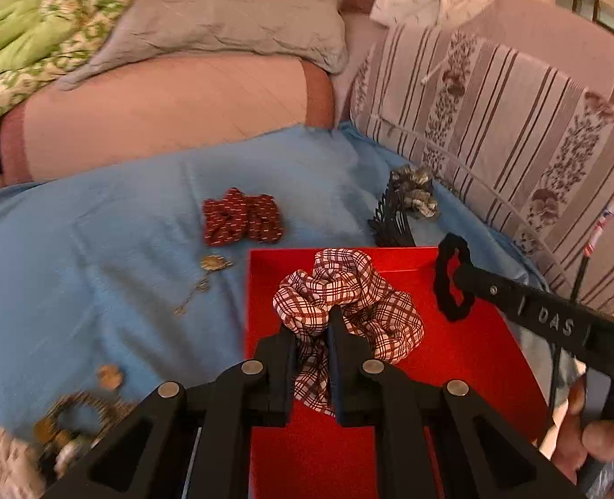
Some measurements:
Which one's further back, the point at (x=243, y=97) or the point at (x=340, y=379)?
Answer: The point at (x=243, y=97).
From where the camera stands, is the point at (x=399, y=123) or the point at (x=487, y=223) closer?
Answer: The point at (x=487, y=223).
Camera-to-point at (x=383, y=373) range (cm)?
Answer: About 8 centimetres.
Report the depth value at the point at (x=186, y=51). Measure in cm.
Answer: About 40 centimetres.
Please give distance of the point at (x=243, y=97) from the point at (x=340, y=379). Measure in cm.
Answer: About 56 centimetres.
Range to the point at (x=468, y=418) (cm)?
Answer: About 5 centimetres.
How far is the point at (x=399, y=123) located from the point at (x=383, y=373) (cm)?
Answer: About 57 centimetres.
